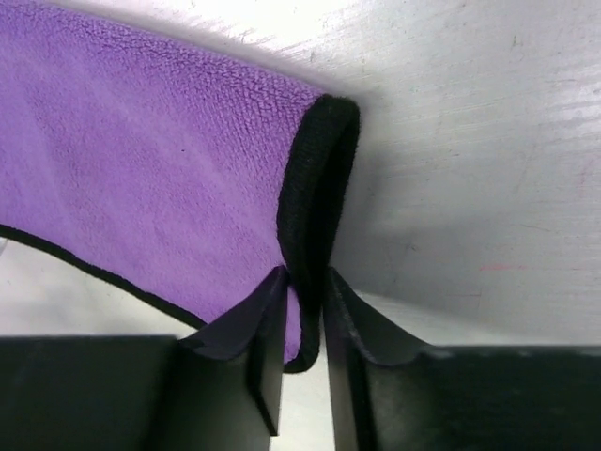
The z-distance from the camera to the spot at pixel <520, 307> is 0.119 m.
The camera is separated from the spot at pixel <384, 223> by 0.126 m.
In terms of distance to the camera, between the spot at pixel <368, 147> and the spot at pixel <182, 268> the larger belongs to the spot at pixel <182, 268>.
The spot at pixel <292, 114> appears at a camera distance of 0.113 m.
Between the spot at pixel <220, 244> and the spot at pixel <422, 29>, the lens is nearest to the spot at pixel <422, 29>.
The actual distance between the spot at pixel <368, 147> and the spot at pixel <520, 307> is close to 0.072 m.
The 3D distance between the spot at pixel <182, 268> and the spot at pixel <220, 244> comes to 0.037 m.
